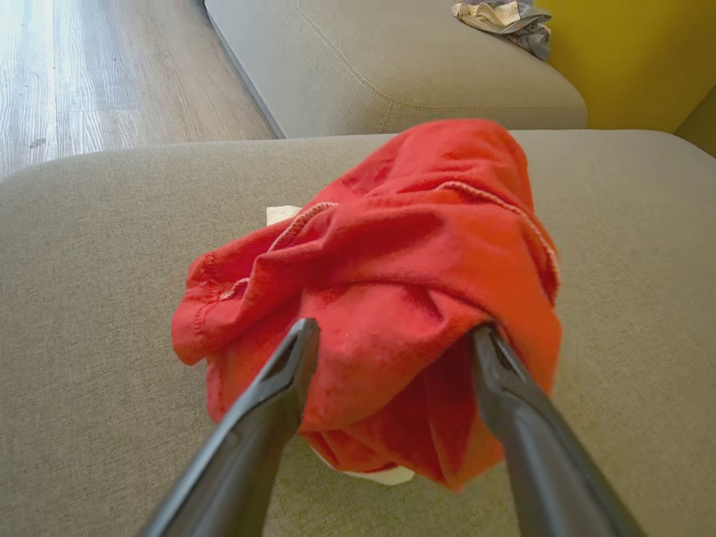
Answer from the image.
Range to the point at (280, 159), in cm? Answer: Around 35.1 cm
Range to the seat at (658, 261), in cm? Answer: Around 34.3 cm
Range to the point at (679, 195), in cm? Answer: Around 45.0 cm
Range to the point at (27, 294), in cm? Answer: Around 23.8 cm
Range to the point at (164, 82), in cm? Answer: Around 105.3 cm
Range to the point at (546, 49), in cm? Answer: Around 72.0 cm
